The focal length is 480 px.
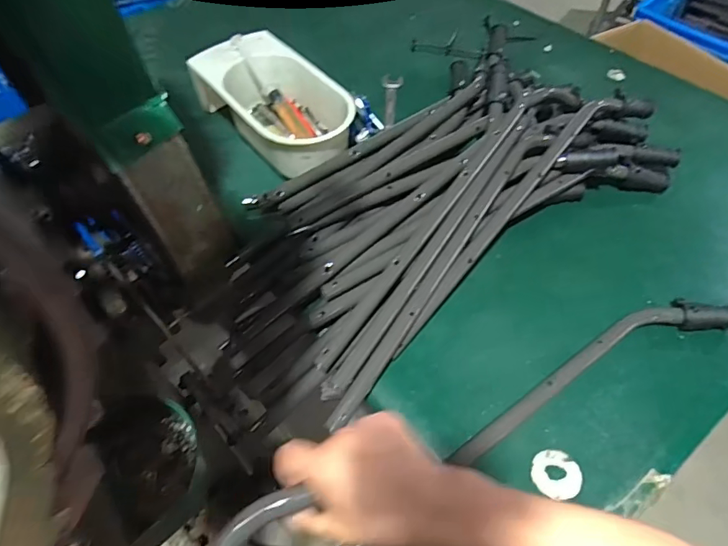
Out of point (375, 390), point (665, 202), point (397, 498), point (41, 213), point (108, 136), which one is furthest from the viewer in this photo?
point (665, 202)

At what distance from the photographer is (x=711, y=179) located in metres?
0.697

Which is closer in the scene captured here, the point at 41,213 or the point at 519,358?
the point at 519,358

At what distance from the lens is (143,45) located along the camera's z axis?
0.939m

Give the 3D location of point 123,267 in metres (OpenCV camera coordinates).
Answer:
(-0.437, -0.011, 0.862)

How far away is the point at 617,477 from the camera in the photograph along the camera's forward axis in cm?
46.4

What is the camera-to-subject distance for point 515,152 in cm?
63.5

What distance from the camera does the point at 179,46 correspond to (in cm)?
96.6

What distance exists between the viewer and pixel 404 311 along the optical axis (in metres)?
0.539

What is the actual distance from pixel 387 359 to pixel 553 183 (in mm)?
336

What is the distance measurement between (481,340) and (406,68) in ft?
1.968

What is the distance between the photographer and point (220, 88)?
28.40 inches

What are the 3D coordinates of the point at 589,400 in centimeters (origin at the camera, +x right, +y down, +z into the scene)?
(24.4, 13.8, 51.4)

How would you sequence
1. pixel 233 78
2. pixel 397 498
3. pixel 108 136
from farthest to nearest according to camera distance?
pixel 233 78 → pixel 108 136 → pixel 397 498

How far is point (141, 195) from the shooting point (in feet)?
1.625

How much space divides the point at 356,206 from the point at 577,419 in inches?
14.37

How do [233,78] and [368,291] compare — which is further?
[233,78]

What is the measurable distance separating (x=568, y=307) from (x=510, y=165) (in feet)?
0.646

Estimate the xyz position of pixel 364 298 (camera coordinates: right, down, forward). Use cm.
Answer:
(0.0, 2.9, 54.1)

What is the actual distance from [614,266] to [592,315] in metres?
0.093

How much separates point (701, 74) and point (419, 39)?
1.031m

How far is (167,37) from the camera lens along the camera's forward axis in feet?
3.244

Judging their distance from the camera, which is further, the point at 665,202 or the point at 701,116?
the point at 701,116
